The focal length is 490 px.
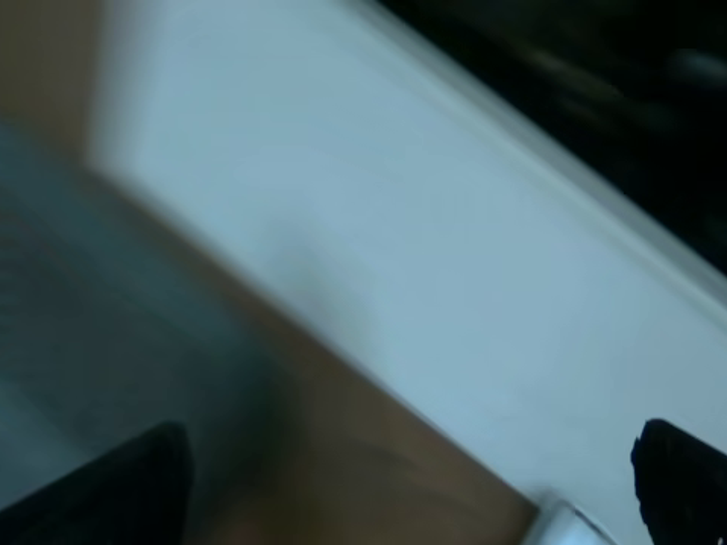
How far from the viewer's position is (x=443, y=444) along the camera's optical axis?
2.138 feet

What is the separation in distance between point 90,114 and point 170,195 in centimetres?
13.8

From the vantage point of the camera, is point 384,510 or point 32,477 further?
point 384,510

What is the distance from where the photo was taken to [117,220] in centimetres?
66.2

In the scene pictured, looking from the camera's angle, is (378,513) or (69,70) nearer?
(378,513)

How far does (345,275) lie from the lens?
23.60 inches

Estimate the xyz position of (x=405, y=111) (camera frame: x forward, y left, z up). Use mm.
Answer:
(472, -42, 155)

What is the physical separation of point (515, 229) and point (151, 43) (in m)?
0.447

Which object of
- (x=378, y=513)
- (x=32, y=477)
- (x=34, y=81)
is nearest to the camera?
(x=32, y=477)

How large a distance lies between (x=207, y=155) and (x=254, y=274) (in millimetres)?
160

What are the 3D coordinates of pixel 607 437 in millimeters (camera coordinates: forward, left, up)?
(545, -284, -192)

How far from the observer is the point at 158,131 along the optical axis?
62.1cm

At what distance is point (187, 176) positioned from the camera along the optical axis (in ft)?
2.085

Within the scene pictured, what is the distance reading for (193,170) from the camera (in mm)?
626

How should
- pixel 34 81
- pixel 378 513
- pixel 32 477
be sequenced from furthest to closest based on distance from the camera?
pixel 34 81
pixel 378 513
pixel 32 477

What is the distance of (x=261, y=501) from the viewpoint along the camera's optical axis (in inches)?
20.08

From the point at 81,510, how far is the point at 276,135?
517 millimetres

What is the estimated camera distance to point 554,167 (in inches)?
17.23

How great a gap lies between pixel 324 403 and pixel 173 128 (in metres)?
0.377

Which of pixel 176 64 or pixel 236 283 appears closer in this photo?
pixel 176 64

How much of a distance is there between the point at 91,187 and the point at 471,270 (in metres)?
0.506

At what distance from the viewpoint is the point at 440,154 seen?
47.7 cm

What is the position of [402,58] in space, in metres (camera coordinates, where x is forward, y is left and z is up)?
(0.453, -0.037, 0.198)
